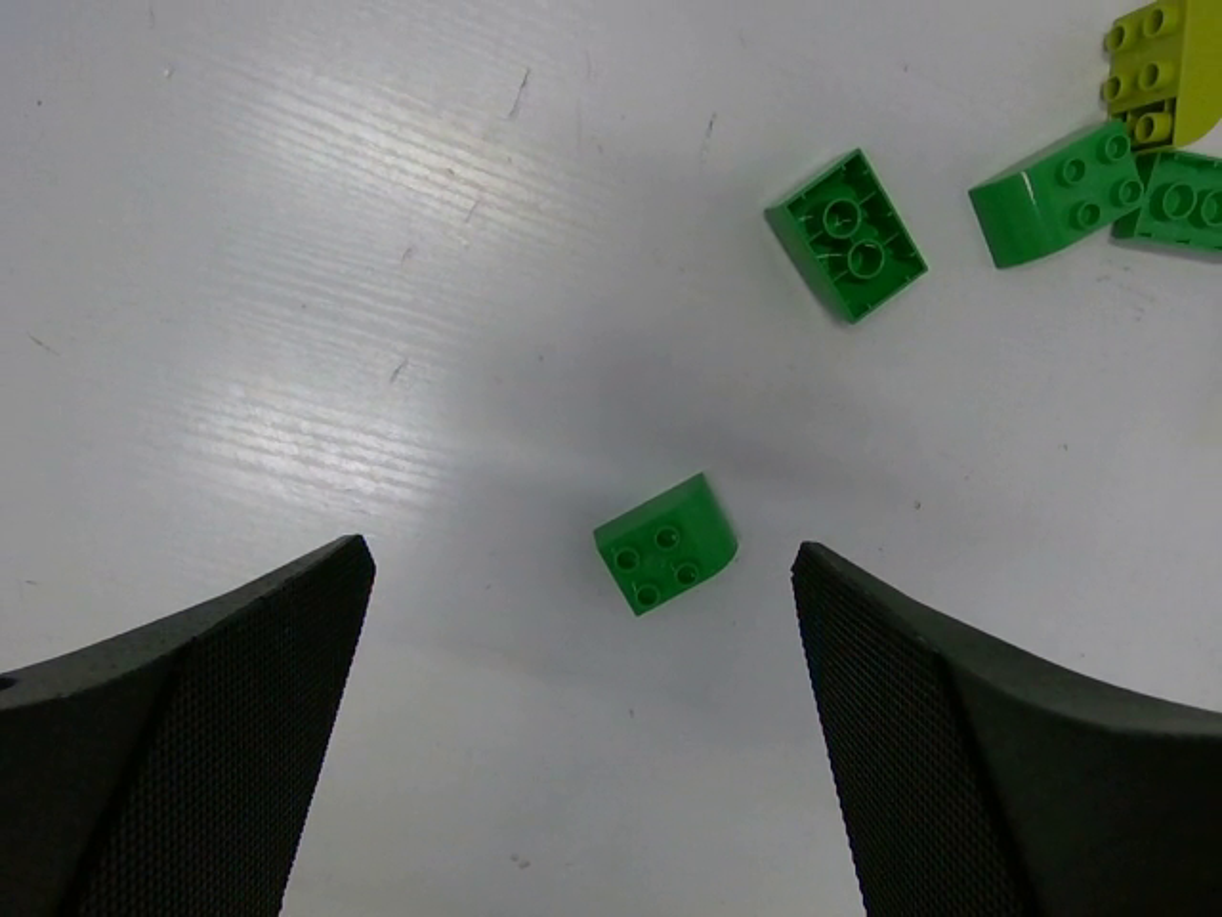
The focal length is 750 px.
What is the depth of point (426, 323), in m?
0.26
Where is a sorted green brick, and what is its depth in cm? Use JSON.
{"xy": [842, 234], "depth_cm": 24.9}
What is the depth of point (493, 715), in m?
0.30
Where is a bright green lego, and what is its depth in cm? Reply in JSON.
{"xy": [676, 539], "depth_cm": 26.6}
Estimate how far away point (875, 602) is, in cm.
10.8
